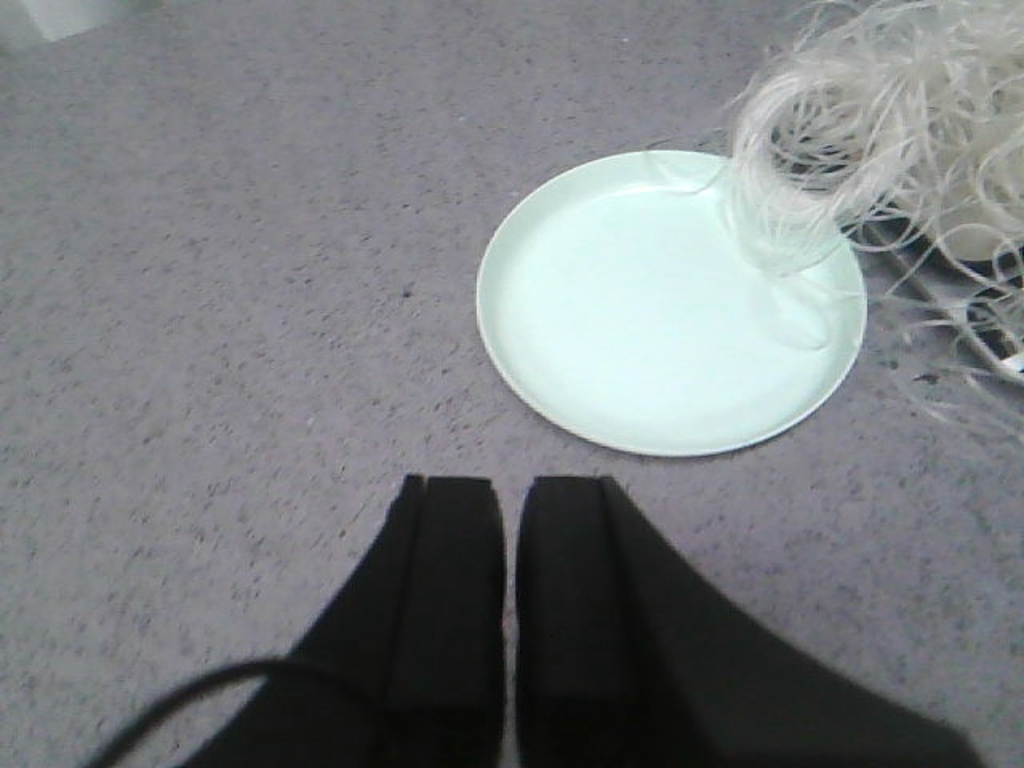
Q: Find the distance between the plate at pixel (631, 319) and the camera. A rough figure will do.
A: 40 centimeters.
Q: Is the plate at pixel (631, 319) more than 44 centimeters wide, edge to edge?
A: No.
